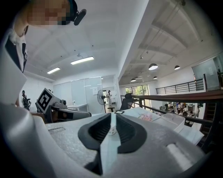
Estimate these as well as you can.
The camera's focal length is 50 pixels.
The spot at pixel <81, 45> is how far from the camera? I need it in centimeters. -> 204.5 cm
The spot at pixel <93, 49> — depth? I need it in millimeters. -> 2494 mm
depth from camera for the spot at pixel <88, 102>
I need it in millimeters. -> 3104 mm
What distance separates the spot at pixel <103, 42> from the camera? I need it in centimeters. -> 216.5 cm
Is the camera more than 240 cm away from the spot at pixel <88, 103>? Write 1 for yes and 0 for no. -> 1
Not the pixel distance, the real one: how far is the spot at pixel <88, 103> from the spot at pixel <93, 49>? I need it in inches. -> 129.9 in
